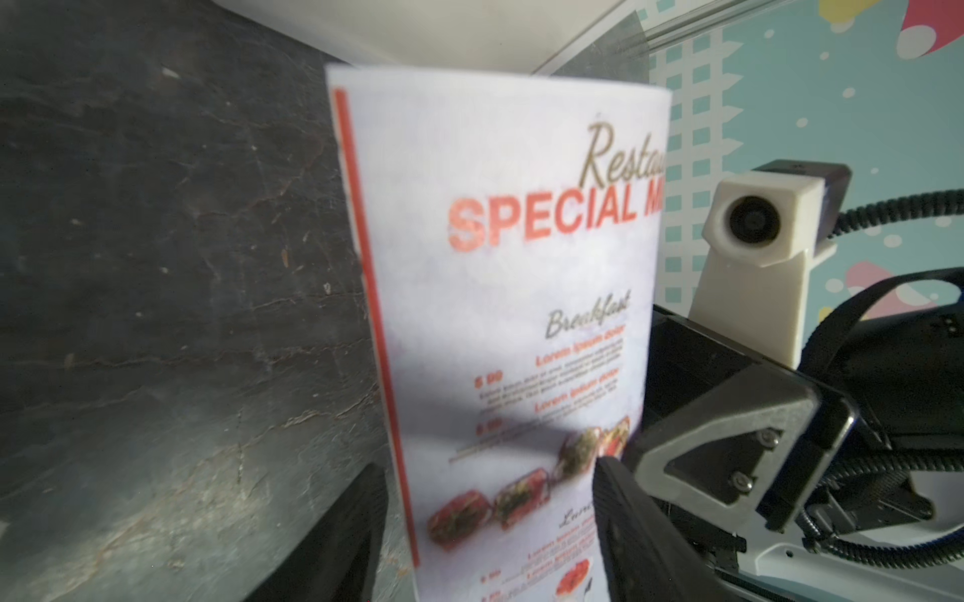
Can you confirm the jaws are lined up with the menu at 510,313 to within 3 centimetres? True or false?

false

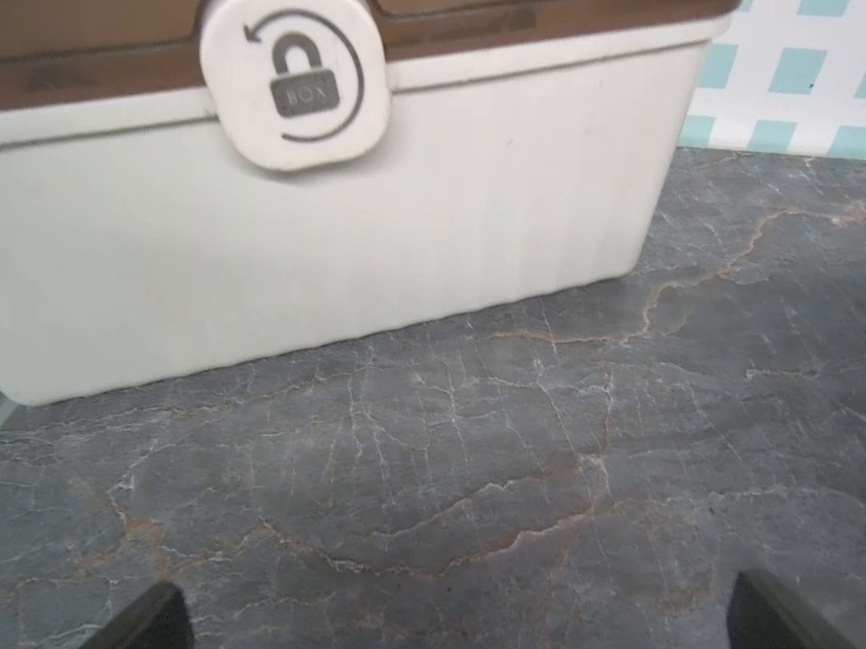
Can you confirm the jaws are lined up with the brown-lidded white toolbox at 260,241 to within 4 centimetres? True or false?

false

